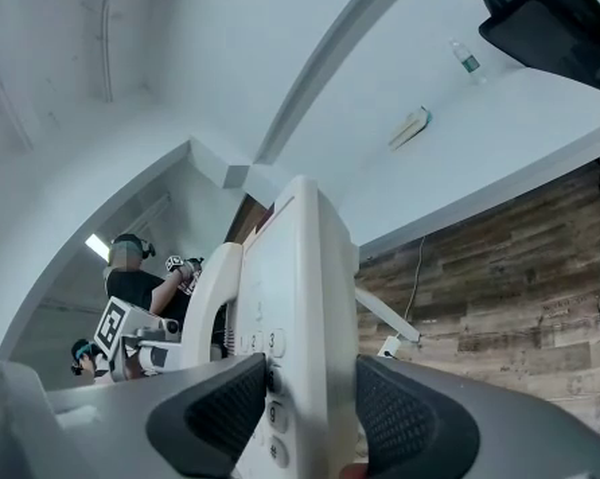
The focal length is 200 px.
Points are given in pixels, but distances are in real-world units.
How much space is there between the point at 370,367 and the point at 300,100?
175.0 cm

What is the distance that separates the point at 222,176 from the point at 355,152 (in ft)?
4.307

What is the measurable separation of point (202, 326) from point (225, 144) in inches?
83.17

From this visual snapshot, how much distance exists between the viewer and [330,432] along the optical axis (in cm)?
6.6

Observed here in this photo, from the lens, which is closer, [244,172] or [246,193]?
[244,172]

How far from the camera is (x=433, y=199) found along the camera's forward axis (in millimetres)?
411

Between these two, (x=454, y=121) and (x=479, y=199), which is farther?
(x=454, y=121)

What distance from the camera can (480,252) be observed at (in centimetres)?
91.5

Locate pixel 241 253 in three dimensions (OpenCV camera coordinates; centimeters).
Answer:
(-4.5, 1.0, 15.4)

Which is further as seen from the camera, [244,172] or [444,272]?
[244,172]

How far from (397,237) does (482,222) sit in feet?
3.450

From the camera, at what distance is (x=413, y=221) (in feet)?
1.405

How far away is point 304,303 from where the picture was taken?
0.092 meters

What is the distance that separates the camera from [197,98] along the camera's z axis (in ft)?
5.413

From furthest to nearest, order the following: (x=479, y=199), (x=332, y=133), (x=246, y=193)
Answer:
(x=246, y=193) > (x=332, y=133) > (x=479, y=199)

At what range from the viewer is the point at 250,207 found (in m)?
2.765

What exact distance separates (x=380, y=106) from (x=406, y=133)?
1.589ft

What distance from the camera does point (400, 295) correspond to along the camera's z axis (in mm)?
1270

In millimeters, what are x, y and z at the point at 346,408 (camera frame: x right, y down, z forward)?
(21, 81, 77)

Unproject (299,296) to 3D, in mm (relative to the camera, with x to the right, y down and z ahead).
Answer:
(0, 27, 93)

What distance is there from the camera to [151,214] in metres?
3.550

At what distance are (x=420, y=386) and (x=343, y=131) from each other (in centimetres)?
165.8

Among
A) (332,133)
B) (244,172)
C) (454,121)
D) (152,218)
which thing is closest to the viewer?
(454,121)
